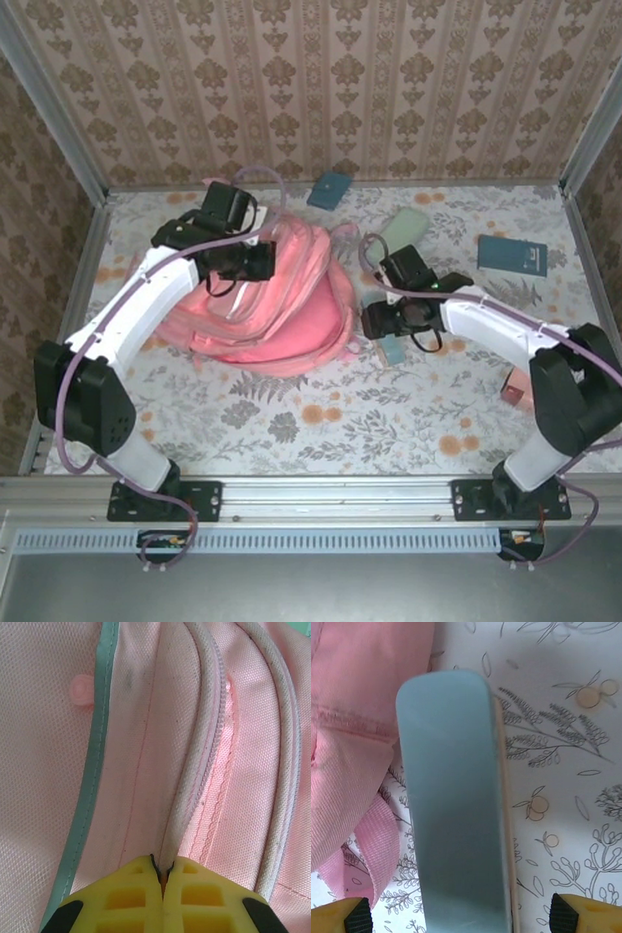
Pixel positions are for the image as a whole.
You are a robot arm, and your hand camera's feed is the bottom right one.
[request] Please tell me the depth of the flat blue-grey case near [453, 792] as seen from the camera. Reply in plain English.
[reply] That's 9.7 cm.
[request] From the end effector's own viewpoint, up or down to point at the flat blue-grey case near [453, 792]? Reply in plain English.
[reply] Go up to aim at the flat blue-grey case near [453, 792].
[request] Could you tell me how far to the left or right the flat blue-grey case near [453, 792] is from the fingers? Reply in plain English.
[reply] Just about 0.2 cm left.
